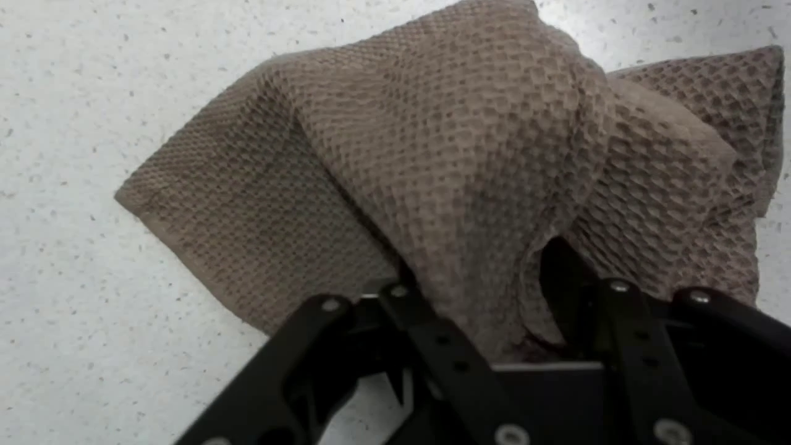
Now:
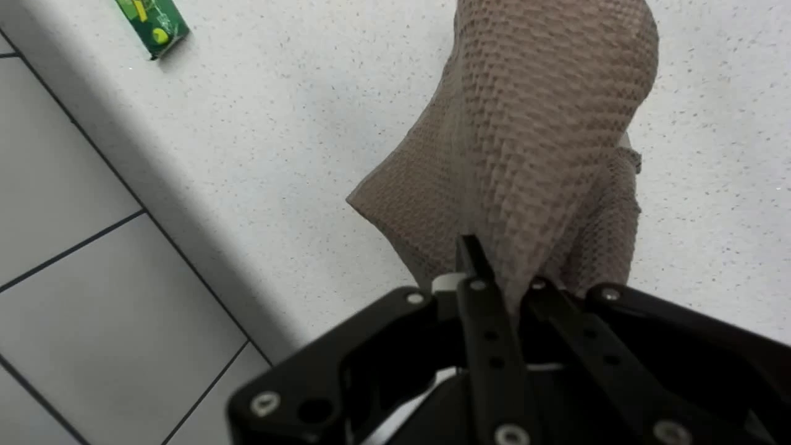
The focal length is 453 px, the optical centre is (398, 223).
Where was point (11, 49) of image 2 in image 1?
out of view
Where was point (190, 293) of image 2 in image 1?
out of view
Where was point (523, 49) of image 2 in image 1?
moved
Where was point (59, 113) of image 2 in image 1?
out of view
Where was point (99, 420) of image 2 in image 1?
out of view
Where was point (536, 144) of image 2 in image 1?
moved
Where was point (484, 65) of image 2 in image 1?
moved
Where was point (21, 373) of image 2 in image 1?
out of view
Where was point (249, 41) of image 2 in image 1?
out of view
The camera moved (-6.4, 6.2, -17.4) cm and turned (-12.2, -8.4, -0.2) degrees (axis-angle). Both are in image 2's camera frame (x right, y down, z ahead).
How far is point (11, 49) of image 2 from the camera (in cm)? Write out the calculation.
In image 1: out of view, so can't triangulate
Depth ~ 47.2 cm
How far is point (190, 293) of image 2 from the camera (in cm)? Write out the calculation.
In image 1: out of view, so can't triangulate
Depth ~ 52.7 cm
